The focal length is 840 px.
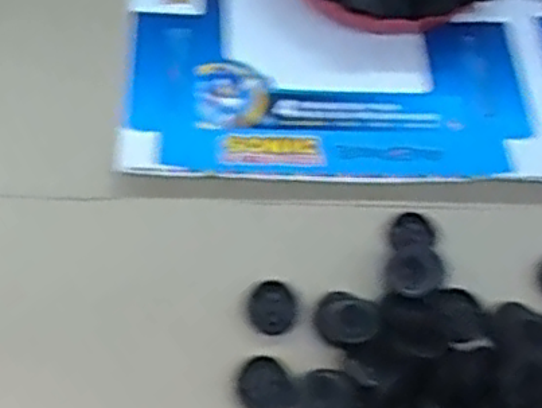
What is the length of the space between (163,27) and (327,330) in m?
0.34

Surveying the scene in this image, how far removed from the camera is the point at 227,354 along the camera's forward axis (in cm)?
66.2

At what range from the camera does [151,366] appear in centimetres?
65.1

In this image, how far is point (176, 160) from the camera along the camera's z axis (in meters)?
0.74

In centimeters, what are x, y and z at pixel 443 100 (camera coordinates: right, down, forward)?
(16.4, -9.9, 80.0)

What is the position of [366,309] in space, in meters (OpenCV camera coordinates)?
(0.073, 0.081, 0.654)

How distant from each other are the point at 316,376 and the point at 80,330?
18.9cm

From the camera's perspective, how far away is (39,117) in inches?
38.19

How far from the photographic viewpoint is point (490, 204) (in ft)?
2.43

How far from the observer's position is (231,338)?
668 mm

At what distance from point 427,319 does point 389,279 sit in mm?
43

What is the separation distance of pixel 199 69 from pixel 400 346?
32.6cm

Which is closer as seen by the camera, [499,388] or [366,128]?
[499,388]

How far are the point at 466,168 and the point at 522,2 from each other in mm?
216

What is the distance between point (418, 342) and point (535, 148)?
245 mm

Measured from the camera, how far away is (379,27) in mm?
797

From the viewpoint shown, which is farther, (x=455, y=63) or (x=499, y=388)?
(x=455, y=63)

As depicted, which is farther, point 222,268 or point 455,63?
point 455,63

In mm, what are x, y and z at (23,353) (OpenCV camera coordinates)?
(-194, 117, 655)

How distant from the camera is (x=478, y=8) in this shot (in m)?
0.84

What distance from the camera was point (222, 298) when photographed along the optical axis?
2.237 feet
